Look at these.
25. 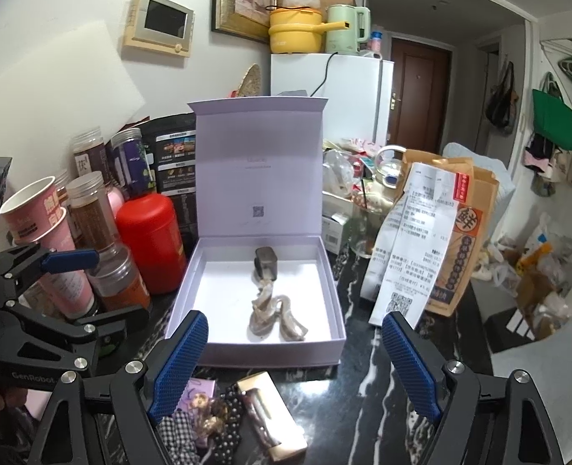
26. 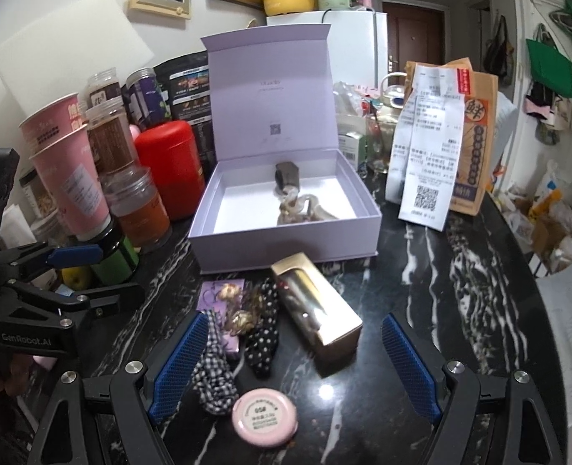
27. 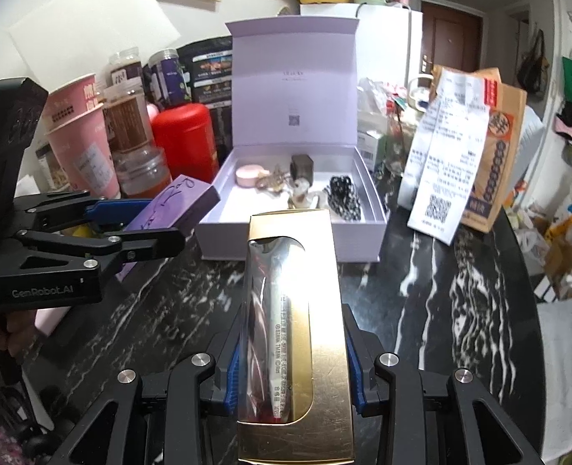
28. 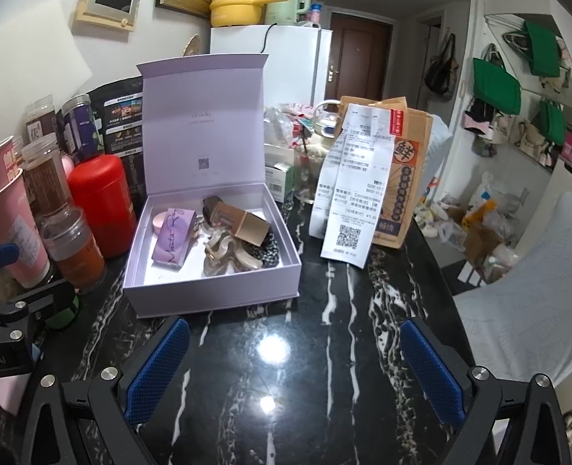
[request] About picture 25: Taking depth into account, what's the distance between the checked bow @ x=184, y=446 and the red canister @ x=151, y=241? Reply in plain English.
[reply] Going straight from the checked bow @ x=184, y=446 to the red canister @ x=151, y=241 covers 28.0 centimeters.
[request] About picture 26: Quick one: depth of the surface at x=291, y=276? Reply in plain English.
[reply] Seen from the camera, the surface at x=291, y=276 lies at a depth of 23.5 centimeters.
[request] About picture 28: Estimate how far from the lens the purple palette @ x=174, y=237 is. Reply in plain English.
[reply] The range from the camera to the purple palette @ x=174, y=237 is 36.2 centimeters.
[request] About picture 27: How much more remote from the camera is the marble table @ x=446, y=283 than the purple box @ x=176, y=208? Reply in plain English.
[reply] The additional distance from the camera to the marble table @ x=446, y=283, beyond the purple box @ x=176, y=208, is 10.3 centimeters.
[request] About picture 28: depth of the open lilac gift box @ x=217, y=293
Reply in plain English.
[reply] The open lilac gift box @ x=217, y=293 is at a depth of 29.4 centimeters.
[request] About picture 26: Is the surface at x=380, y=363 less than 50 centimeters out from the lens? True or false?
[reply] true
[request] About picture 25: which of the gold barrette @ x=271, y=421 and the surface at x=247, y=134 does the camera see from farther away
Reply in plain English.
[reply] Given the gold barrette @ x=271, y=421 and the surface at x=247, y=134, the farther one from the lens is the surface at x=247, y=134.
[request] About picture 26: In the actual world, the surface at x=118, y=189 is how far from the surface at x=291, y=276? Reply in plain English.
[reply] From the surface at x=118, y=189 to the surface at x=291, y=276 it is 25.4 centimeters.
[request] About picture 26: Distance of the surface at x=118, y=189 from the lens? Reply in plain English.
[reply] The range from the camera to the surface at x=118, y=189 is 28.7 centimeters.
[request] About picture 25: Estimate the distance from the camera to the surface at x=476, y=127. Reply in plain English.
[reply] In camera coordinates, the surface at x=476, y=127 has a depth of 220.1 centimeters.
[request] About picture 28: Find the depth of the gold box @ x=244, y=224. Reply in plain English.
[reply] In camera coordinates, the gold box @ x=244, y=224 has a depth of 33.4 centimeters.
